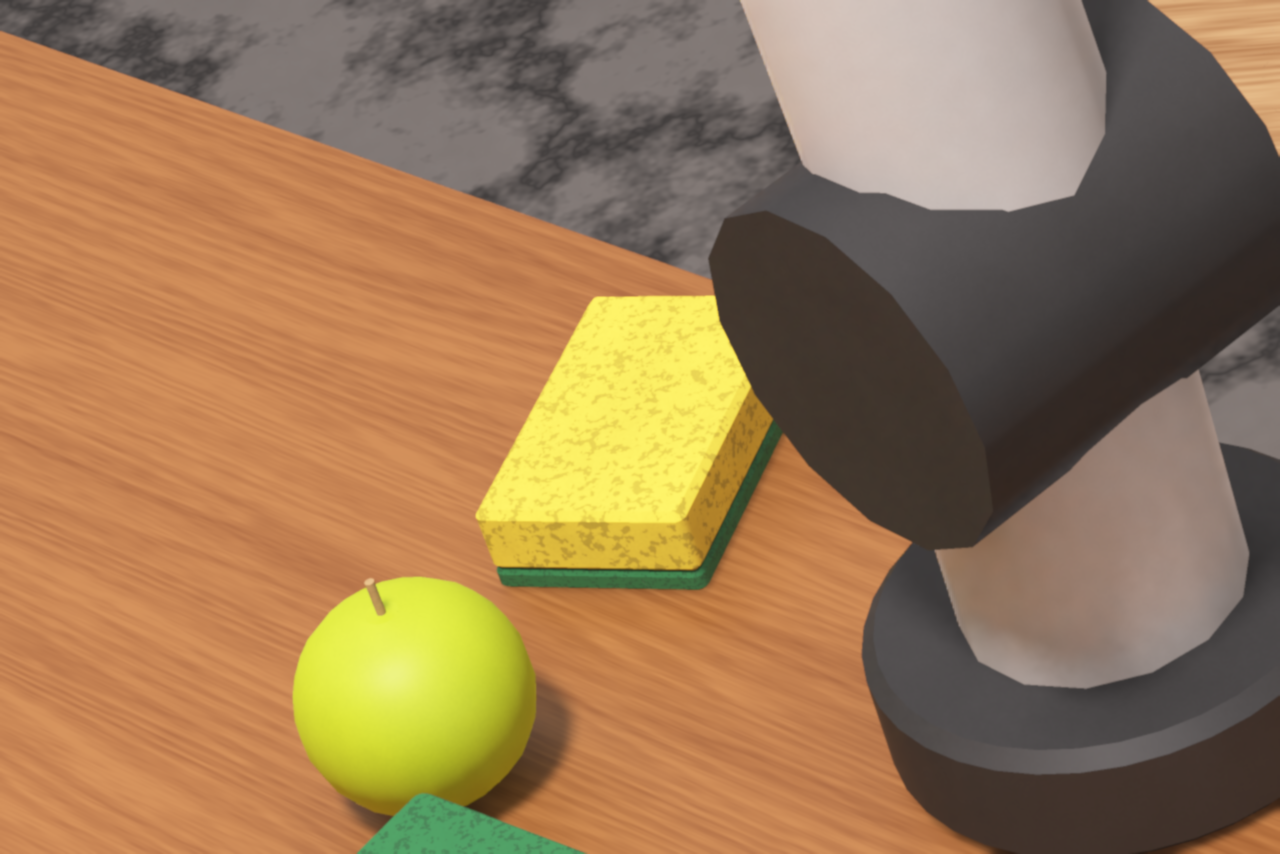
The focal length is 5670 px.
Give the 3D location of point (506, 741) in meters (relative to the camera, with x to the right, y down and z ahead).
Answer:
(-0.033, 0.078, 1.399)

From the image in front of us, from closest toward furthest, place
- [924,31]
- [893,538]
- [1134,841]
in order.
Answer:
[924,31]
[1134,841]
[893,538]

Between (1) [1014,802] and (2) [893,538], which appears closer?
(1) [1014,802]

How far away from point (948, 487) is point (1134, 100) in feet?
0.32

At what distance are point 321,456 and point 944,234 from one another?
345 millimetres

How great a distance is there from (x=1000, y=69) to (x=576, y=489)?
0.863ft

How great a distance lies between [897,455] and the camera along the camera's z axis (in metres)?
1.29

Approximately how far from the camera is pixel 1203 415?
1.33 m

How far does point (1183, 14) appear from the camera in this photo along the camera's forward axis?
2.40m

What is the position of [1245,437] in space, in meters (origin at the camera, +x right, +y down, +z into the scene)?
(0.312, 0.005, 2.921)

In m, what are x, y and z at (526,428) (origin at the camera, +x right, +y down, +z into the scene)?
(-0.030, 0.000, 1.496)

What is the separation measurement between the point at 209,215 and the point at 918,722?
40.0cm

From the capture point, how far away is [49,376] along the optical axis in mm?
1626

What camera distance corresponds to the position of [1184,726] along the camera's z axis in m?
1.32

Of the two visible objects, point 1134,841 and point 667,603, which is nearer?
point 1134,841

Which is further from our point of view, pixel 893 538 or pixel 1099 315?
pixel 893 538

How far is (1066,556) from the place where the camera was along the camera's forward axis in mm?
1312

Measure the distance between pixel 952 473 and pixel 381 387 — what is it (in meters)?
0.34

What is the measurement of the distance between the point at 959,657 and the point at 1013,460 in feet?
0.35

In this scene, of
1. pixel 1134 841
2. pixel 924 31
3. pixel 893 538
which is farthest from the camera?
pixel 893 538

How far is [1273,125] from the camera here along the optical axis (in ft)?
7.62

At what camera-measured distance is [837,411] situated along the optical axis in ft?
4.26

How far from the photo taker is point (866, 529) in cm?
146.5
